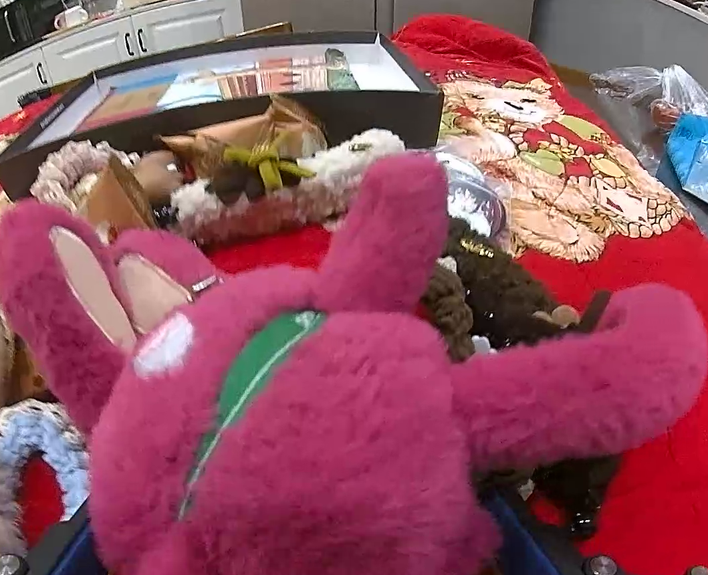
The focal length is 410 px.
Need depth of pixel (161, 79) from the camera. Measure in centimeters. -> 35.9
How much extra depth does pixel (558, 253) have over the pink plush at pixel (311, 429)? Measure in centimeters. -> 12.9
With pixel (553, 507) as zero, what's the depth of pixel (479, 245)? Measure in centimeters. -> 4.3
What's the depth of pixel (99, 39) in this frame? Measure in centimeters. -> 121.3
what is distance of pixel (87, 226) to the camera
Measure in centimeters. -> 11.3
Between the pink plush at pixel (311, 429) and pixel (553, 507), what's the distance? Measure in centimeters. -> 9.1
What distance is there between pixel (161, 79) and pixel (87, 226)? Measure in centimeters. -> 33.7
